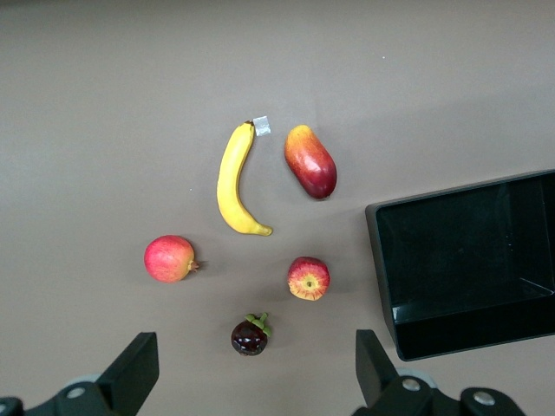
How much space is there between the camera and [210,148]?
0.57 meters

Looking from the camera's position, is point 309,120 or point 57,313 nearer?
point 309,120

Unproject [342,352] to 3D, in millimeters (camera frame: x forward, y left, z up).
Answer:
(603, -113, -253)

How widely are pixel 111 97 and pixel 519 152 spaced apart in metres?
0.69

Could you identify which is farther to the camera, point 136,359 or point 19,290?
point 19,290

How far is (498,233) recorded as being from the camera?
572 mm

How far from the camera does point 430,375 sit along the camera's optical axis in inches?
23.68

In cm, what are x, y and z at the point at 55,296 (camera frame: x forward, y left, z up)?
(60.3, 40.6, -15.4)

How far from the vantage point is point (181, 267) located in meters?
0.54

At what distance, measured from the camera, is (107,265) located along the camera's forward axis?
0.59 metres

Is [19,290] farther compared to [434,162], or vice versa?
[19,290]

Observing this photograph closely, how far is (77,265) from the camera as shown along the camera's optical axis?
1.953ft

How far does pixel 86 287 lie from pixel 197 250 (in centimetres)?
21.5

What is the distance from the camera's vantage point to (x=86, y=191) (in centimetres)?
58.0

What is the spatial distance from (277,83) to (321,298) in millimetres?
375

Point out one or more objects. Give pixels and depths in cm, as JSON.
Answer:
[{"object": "dark purple fruit", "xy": [250, 336], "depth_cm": 55.0}, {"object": "black box", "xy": [381, 261], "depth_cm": 48.7}, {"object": "small red apple", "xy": [308, 277], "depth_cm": 52.5}, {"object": "yellow banana", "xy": [232, 178], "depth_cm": 54.0}, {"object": "oblong red-yellow fruit", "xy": [311, 161], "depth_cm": 51.2}, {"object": "larger red-orange round fruit", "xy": [169, 258], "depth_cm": 52.7}]

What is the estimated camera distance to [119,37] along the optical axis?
1.810ft

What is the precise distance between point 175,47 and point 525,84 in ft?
1.90
